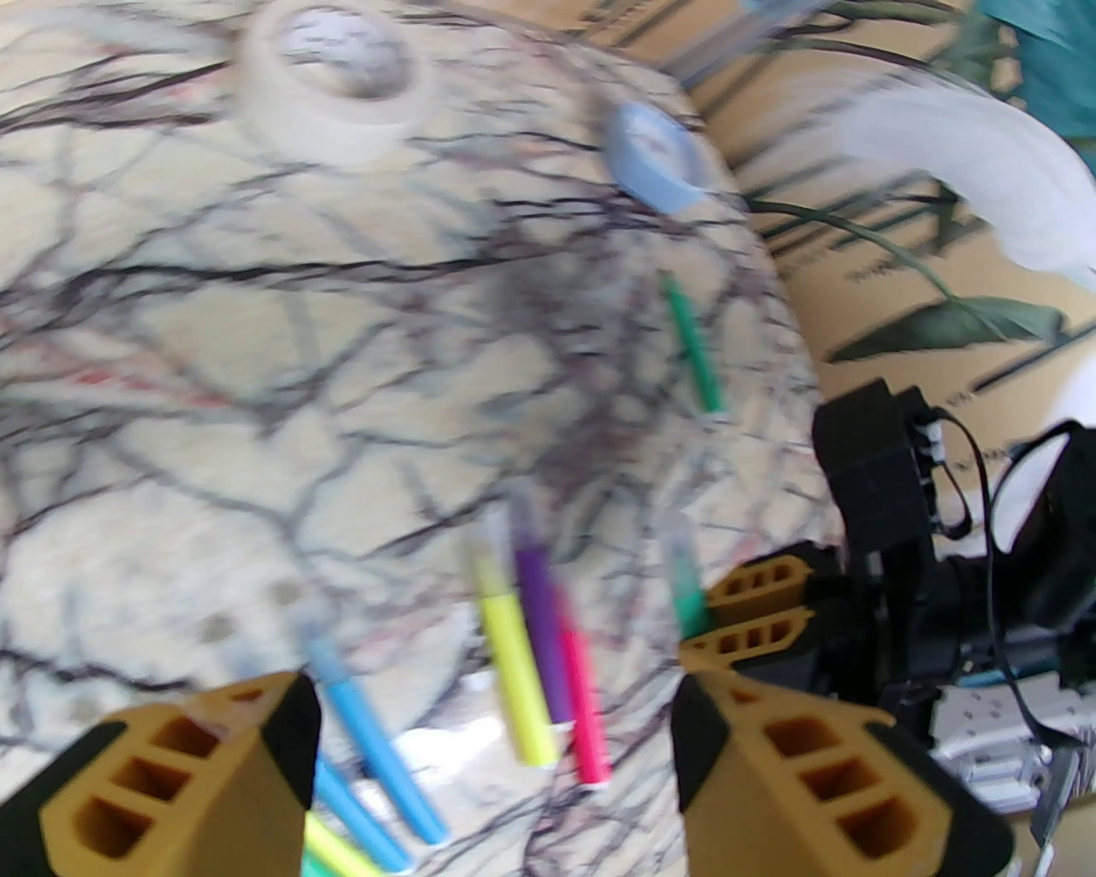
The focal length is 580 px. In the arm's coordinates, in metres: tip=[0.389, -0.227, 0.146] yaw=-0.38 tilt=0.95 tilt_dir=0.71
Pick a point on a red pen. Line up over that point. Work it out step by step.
Red pen: pixel (592, 754)
Spot straight below the gripper: (277, 636)
Error right in the image ~ 0.160 m
Error up in the image ~ -0.070 m
Image right, in the arm's axes = (cos(yaw), sin(yaw)) = (cos(-0.38), sin(-0.38)) = (0.929, -0.371)
Image up, in the arm's axes = (-sin(yaw), cos(yaw)) = (0.371, 0.929)
Move = error right * image right + error up * image up = 0.160 * (0.929, -0.371) + (-0.070) * (0.371, 0.929) = (0.123, -0.124) m
Goal = tip + move = (0.389, -0.227) + (0.123, -0.124) = (0.512, -0.351) m
Length of the move = sqrt(0.123**2 + (-0.124)**2) = 0.175 m
Lined up before moving (within 0.02 m)? 0.175 >= 0.02, so no
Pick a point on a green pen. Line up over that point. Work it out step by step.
Green pen: pixel (690, 336)
Spot straight below the gripper: (277, 636)
Error right in the image ~ 0.285 m
Error up in the image ~ 0.209 m
Image right, in the arm's axes = (cos(yaw), sin(yaw)) = (cos(-0.38), sin(-0.38)) = (0.929, -0.371)
Image up, in the arm's axes = (-sin(yaw), cos(yaw)) = (0.371, 0.929)
Move = error right * image right + error up * image up = 0.285 * (0.929, -0.371) + 0.209 * (0.371, 0.929) = (0.342, 0.088) m
Goal = tip + move = (0.389, -0.227) + (0.342, 0.088) = (0.731, -0.139) m
Length of the move = sqrt(0.342**2 + 0.088**2) = 0.353 m
Lined up before moving (within 0.02 m)? 0.353 >= 0.02, so no
